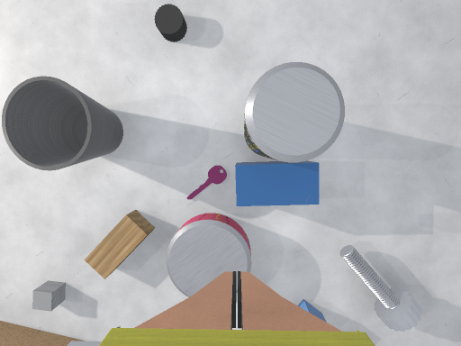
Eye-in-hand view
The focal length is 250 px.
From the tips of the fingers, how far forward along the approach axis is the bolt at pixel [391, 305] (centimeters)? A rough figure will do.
13 cm

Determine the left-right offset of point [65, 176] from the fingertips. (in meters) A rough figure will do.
Left: 0.19 m

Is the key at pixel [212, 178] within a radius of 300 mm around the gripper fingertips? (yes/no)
Yes

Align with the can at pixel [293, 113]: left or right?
Right

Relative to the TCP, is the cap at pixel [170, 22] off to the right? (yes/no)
No

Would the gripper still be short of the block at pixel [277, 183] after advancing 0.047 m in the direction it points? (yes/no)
Yes

